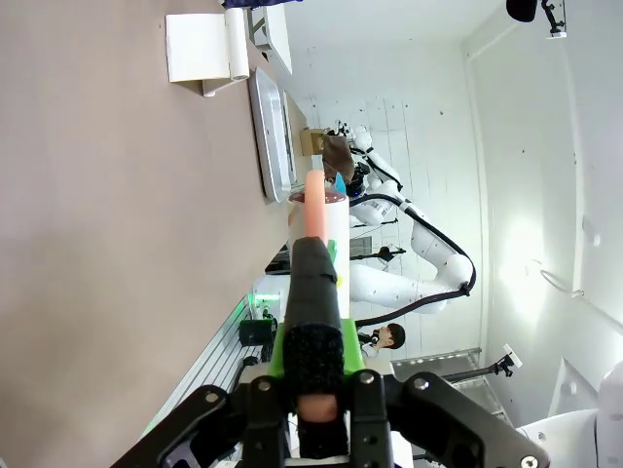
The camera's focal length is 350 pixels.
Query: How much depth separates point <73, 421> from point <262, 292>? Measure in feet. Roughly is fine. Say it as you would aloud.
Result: Three feet
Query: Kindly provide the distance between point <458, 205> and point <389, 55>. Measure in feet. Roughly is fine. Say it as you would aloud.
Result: Six feet
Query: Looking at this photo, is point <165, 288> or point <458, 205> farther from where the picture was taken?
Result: Point <458, 205>
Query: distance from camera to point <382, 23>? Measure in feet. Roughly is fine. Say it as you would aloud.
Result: Ten feet
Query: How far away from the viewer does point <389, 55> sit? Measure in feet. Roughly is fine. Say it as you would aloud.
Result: Twelve feet
